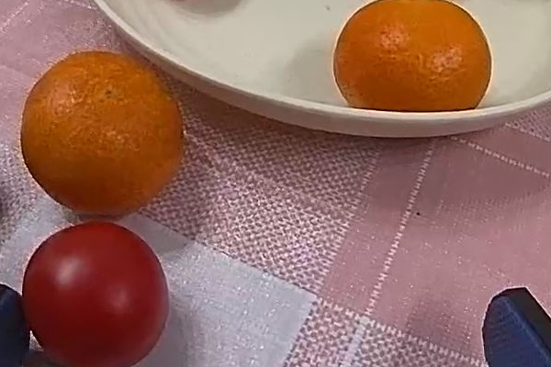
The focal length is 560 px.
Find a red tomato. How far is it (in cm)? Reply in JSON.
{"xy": [93, 290], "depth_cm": 10.2}
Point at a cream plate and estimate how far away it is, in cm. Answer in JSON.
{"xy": [252, 41], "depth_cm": 17.5}
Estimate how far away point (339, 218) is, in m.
0.141
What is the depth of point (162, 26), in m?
0.176
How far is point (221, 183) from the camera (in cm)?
14.7
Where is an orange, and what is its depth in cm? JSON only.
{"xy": [98, 124], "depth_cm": 11.9}
